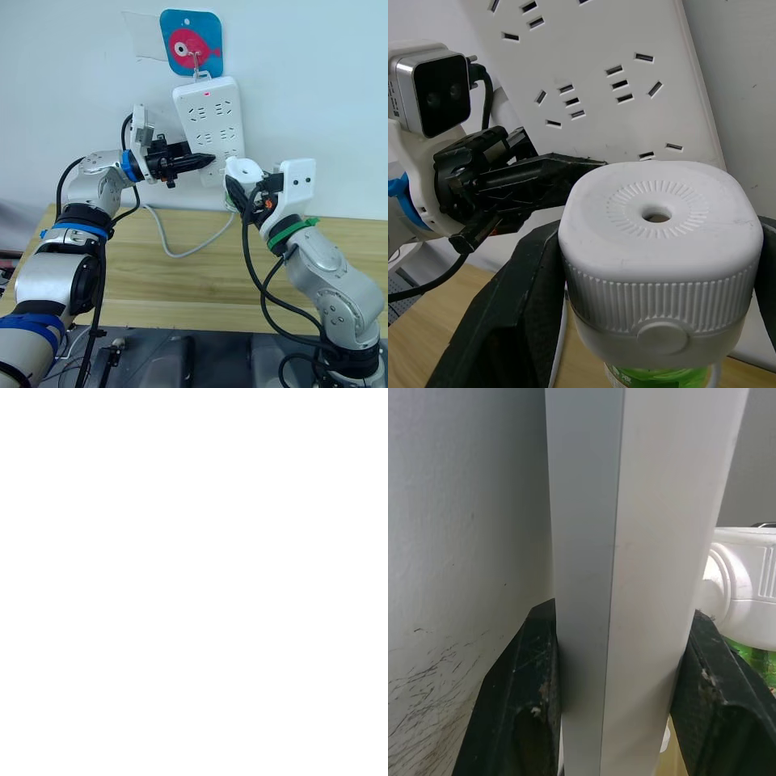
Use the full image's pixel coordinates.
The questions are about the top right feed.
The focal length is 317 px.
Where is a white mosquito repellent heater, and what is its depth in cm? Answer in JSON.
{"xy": [658, 243], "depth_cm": 7.8}
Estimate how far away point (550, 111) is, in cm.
15.2
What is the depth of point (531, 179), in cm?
15.9
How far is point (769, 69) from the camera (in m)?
0.162
